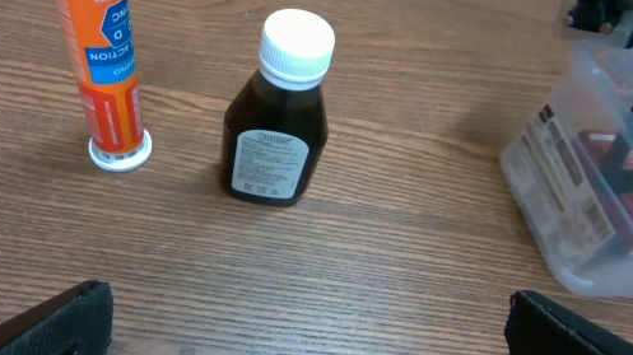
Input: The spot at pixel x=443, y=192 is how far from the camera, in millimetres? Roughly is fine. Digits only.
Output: 282
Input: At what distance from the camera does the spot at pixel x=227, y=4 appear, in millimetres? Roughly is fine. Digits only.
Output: 345
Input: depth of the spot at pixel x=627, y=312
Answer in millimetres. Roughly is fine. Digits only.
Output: 261
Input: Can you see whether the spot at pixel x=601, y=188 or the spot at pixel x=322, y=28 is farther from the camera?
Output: spot at pixel x=601, y=188
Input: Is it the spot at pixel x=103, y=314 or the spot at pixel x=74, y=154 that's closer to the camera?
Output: spot at pixel x=103, y=314
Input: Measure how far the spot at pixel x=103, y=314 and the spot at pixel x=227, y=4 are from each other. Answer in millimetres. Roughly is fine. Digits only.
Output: 311
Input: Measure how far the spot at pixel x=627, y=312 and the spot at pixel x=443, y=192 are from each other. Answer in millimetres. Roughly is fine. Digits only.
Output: 131
